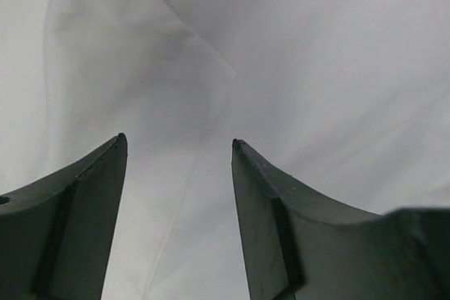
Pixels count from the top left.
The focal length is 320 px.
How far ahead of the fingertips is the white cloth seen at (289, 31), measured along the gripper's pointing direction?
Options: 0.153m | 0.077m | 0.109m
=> 0.077m
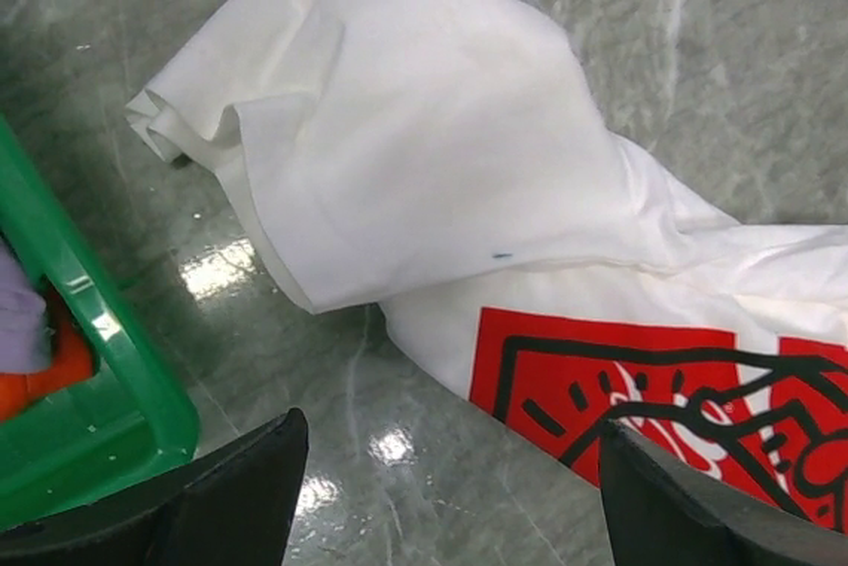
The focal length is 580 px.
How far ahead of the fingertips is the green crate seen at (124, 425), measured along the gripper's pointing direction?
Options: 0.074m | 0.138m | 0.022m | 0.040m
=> 0.040m
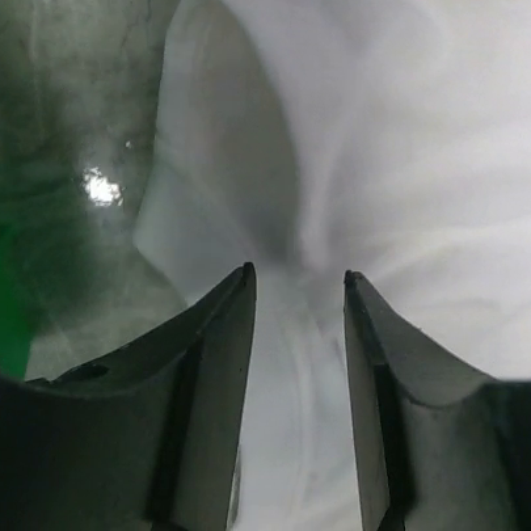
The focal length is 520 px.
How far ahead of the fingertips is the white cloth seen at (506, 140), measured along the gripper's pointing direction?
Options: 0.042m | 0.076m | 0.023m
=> 0.042m
